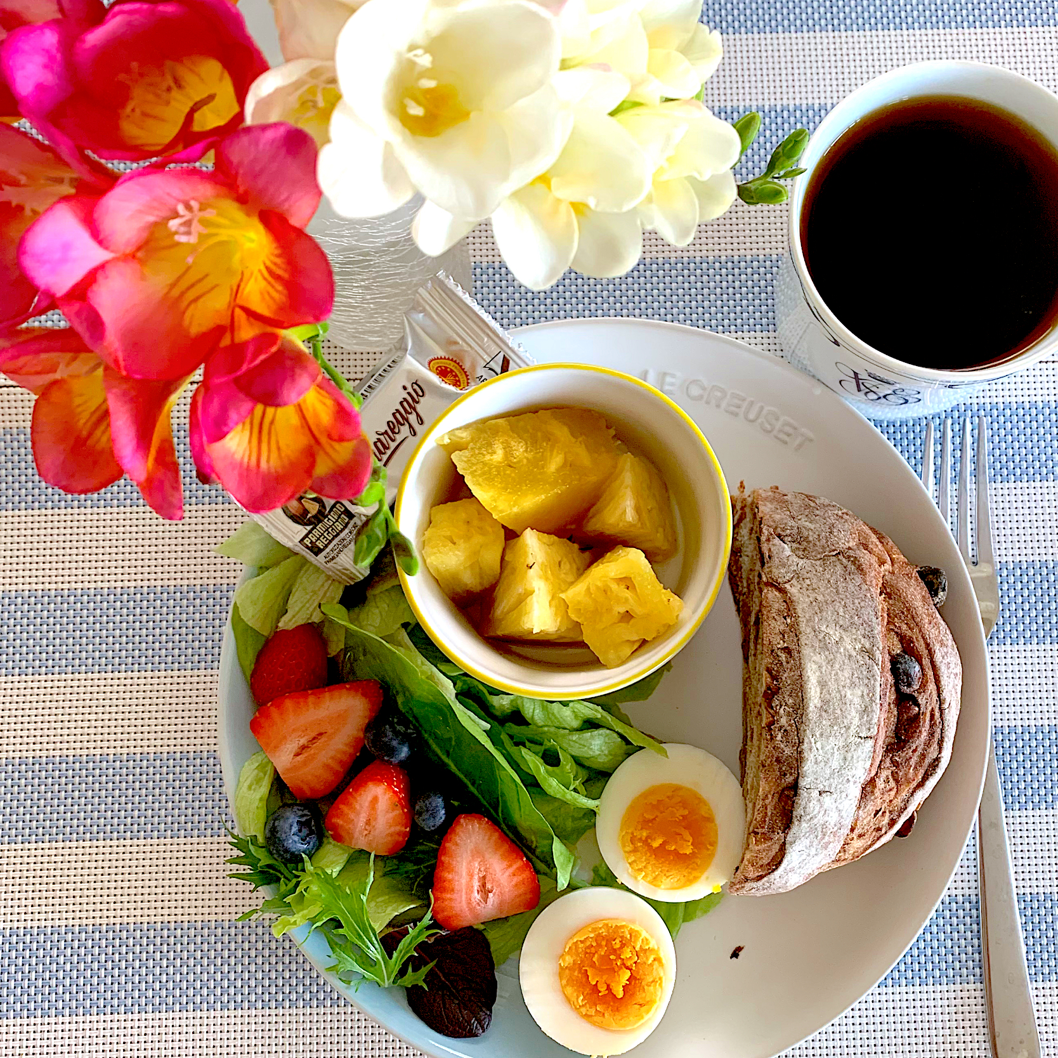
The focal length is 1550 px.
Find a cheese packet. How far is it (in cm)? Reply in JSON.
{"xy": [399, 424], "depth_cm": 46.0}
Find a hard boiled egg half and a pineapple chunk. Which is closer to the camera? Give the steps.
Hard boiled egg half: at (672, 823), depth: about 46.5 cm
Pineapple chunk: at (536, 465), depth: about 42.1 cm
Depths: 42.1 < 46.5
Closer to the camera: pineapple chunk
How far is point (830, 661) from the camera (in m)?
0.432
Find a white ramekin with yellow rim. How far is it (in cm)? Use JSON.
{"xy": [640, 437], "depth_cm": 43.8}
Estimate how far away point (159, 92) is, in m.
0.306
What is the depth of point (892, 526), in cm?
47.1
